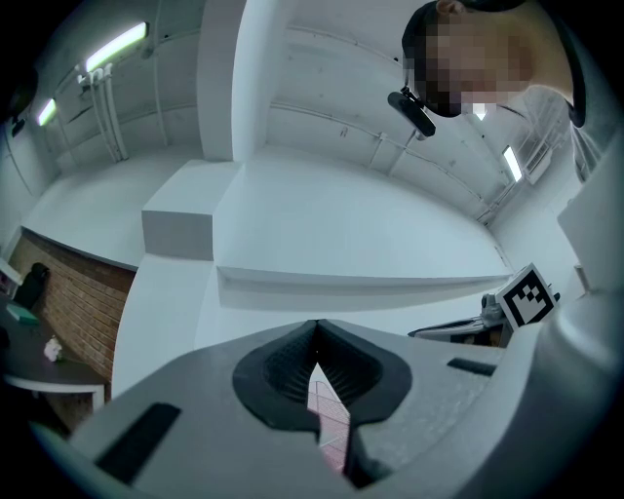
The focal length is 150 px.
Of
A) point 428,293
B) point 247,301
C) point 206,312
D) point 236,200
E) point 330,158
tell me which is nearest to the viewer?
point 206,312

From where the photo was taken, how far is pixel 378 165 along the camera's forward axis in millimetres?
1777

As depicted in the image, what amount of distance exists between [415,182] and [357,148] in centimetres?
115.0

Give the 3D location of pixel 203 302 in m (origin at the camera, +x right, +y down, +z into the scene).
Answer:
(-0.429, 0.215, 0.479)

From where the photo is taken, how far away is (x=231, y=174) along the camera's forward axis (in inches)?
28.49

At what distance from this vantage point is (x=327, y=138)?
60.15 inches

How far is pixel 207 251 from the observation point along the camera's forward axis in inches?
22.21

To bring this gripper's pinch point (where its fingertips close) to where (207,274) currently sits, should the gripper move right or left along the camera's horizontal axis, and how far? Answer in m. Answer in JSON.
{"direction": "left", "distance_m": 0.456}

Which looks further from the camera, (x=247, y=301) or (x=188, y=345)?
(x=247, y=301)

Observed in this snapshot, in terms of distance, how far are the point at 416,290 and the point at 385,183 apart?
129.9cm

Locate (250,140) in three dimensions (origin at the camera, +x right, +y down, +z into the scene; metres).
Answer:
(-0.525, -0.895, 1.016)

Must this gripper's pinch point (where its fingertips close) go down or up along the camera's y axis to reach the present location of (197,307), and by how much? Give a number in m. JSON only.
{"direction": "down", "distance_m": 0.177}

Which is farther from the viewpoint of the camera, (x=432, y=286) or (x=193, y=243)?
(x=432, y=286)

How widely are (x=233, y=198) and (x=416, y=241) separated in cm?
136.5

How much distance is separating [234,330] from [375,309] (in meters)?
0.79

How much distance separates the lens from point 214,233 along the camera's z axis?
1.861 ft

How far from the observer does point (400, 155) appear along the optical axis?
5.246ft

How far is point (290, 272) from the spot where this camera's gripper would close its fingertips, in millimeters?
577

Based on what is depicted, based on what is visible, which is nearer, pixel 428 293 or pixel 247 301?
pixel 247 301

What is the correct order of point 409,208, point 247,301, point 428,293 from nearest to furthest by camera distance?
point 247,301, point 428,293, point 409,208

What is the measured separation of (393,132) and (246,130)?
188.0 cm

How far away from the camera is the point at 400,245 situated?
989mm

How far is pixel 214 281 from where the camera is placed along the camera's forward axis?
1.907 feet

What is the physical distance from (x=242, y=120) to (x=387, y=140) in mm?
1651

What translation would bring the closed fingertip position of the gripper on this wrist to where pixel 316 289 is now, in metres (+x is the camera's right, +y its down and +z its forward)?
(0.011, 0.188, 0.708)

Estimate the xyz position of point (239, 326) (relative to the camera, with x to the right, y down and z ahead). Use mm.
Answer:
(-354, 382, 615)

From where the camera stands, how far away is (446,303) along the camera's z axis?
96.1 centimetres
